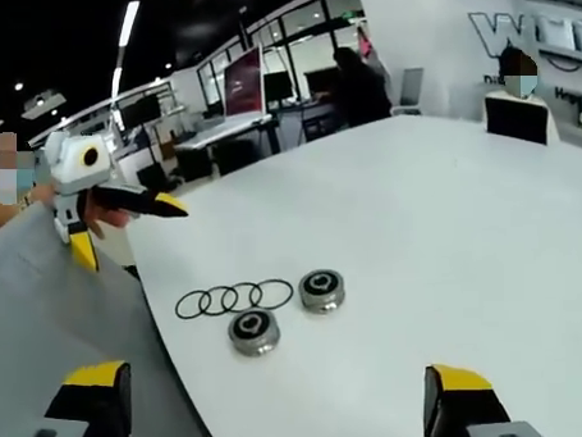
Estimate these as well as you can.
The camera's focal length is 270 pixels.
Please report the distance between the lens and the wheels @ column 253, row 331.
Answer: 19.7 centimetres.
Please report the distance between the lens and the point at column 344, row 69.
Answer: 211.8 centimetres.
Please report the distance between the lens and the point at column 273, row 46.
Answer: 374.4 centimetres.
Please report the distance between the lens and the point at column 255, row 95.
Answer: 78.7 centimetres.
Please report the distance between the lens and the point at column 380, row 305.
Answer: 21.9 centimetres.
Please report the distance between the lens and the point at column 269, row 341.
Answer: 19.3 centimetres.
